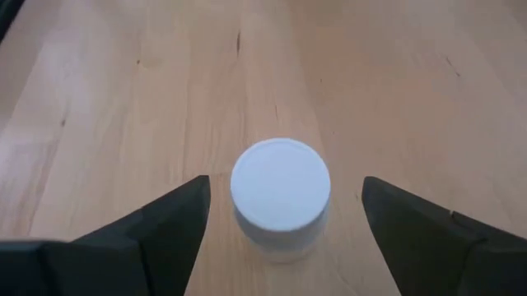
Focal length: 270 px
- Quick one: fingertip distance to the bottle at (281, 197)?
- 0.7 inches
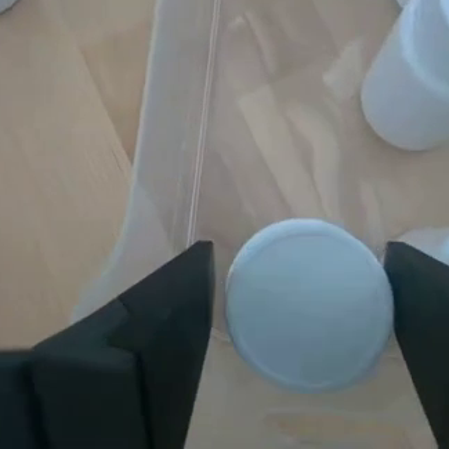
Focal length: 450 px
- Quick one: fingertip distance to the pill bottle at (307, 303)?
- 0.7 inches
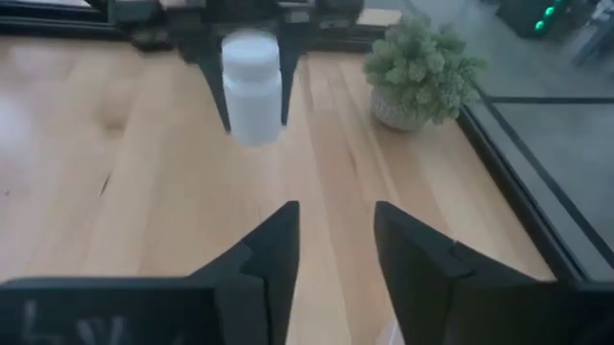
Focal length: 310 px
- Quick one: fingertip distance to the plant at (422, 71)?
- 12.1 inches
